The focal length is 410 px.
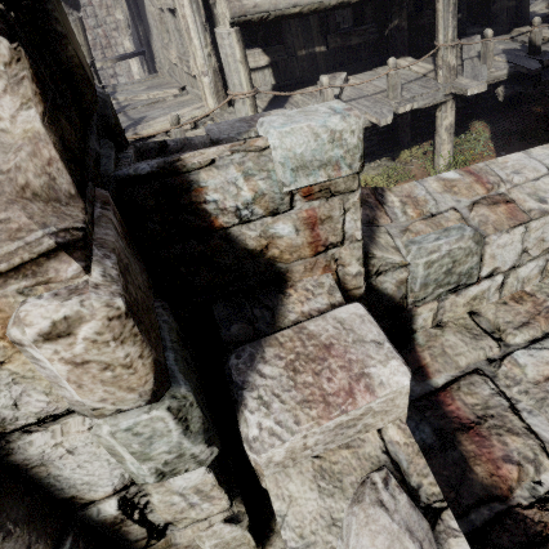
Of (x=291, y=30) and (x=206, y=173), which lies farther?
(x=291, y=30)

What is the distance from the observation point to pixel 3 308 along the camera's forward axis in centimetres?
110

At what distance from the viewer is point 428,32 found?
10.5 metres

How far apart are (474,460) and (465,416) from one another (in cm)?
32

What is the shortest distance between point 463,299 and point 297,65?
8006 millimetres

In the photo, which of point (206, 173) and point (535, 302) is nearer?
point (206, 173)

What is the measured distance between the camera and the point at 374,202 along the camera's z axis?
331 centimetres

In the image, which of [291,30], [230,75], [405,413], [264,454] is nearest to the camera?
[264,454]

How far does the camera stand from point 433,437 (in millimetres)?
2752

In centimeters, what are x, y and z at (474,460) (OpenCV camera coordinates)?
(134, 124, 257)

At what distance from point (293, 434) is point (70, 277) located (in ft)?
3.48

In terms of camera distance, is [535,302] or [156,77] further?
[156,77]

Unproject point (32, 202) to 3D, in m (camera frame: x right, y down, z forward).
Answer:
(-0.63, -0.19, 1.21)

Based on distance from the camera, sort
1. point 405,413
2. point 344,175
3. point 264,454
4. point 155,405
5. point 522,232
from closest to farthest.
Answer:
point 155,405 → point 264,454 → point 405,413 → point 344,175 → point 522,232

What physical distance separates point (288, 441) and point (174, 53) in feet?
38.9

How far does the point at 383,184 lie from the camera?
9807 millimetres

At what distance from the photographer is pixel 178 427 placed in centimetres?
145

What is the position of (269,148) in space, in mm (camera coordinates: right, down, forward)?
(-7, -576, 1926)

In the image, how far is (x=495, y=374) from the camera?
3.01m

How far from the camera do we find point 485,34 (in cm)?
865

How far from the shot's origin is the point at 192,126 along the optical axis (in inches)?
354

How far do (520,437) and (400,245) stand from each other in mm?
1590

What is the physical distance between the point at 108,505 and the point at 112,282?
40.8 inches
